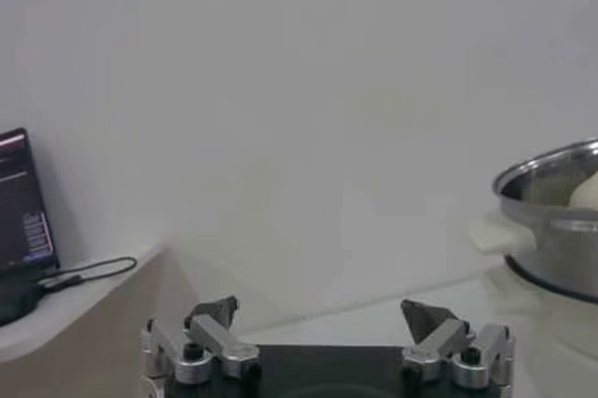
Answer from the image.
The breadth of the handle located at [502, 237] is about 2 inches.
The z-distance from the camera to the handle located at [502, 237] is 14 inches.
